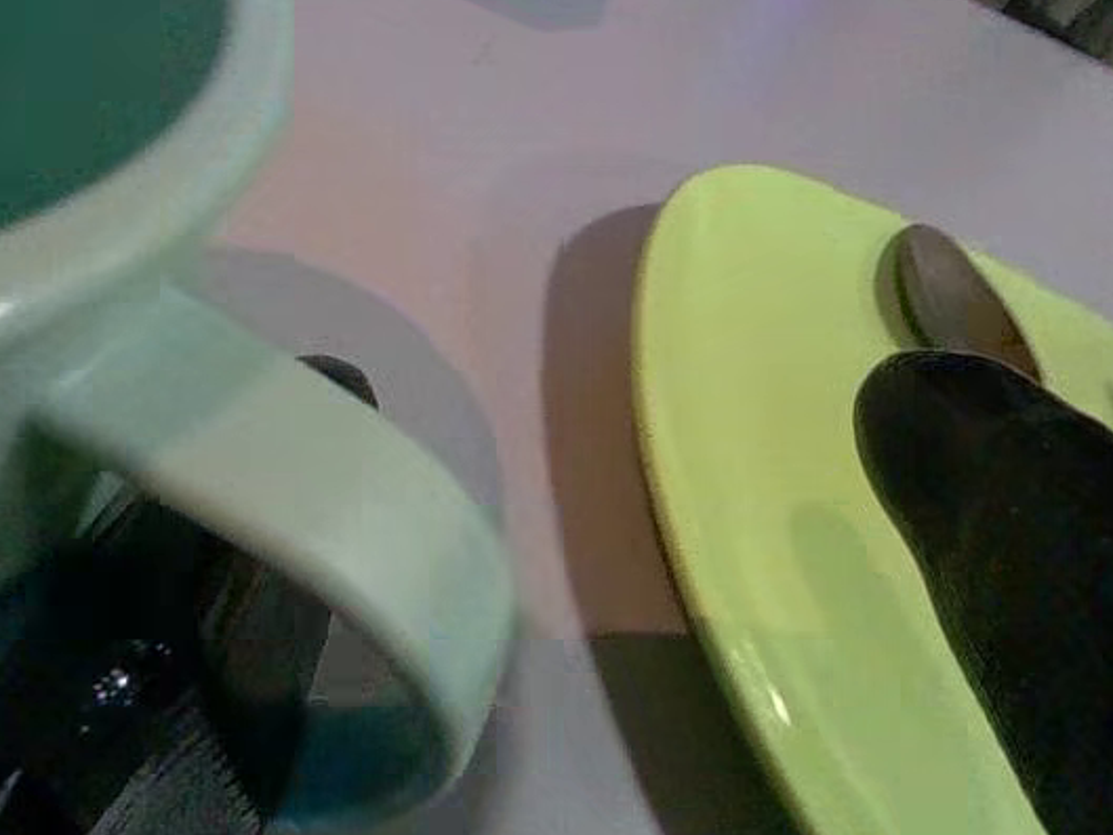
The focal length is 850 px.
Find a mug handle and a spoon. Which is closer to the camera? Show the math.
Mug handle: pixel (207, 415), depth ≈ 6.4 cm
Spoon: pixel (954, 310), depth ≈ 22.5 cm
Compare the depths: 6.4 < 22.5
Closer to the camera: mug handle
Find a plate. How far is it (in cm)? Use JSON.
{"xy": [762, 327], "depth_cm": 18.6}
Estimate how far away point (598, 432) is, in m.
0.159
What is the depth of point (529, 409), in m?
0.157
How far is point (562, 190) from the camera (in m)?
0.214
